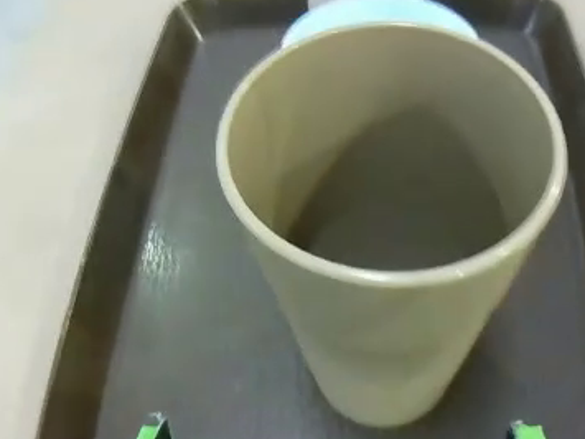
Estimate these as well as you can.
Operator: The spot at (x=196, y=12) and the spot at (x=584, y=238): which of them is farther from the lens?
Robot: The spot at (x=196, y=12)
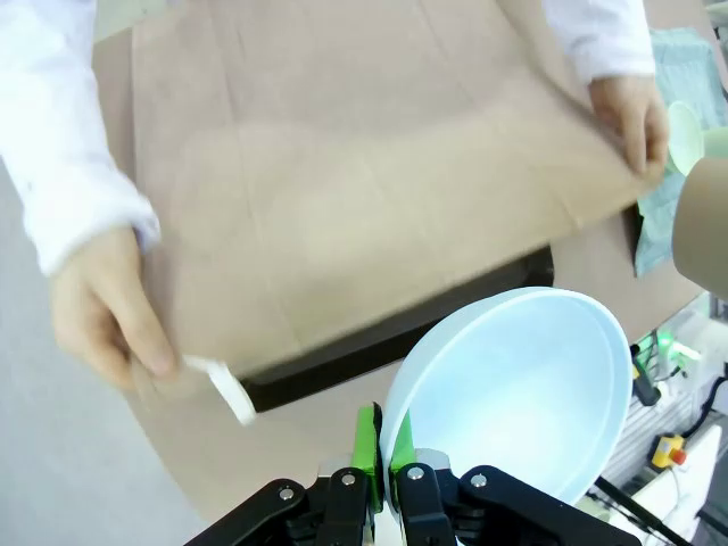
Operator: The spot at (x=605, y=362) and the spot at (x=258, y=221): which of them is farther from the lens?
Robot: The spot at (x=258, y=221)
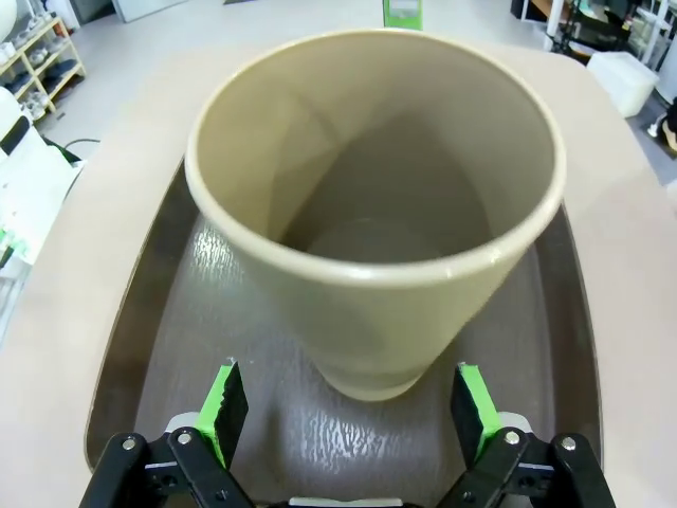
Operator: The spot at (x=642, y=387) and the cup @ (x=376, y=159): which of them is farther from the lens?
Robot: The spot at (x=642, y=387)
